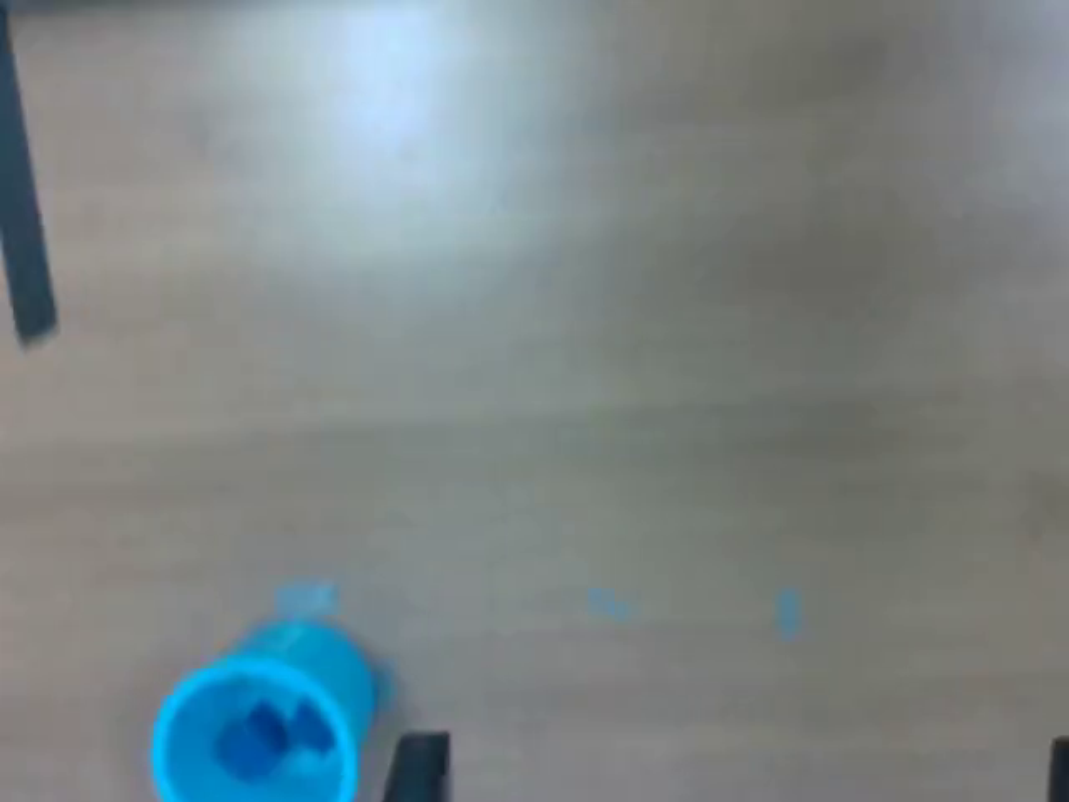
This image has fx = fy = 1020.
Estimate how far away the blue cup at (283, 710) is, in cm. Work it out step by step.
Real size ~ 10.2 cm
Edge pixels: (161, 710), (374, 710)
Size in pixels = 374 - 161 = 213 px
Depth = focal length * real size / size in pixels = 1020 * 10.2 / 213 = 48.8 cm
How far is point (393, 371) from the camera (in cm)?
51.6
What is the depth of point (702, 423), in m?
0.509
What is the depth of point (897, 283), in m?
0.488
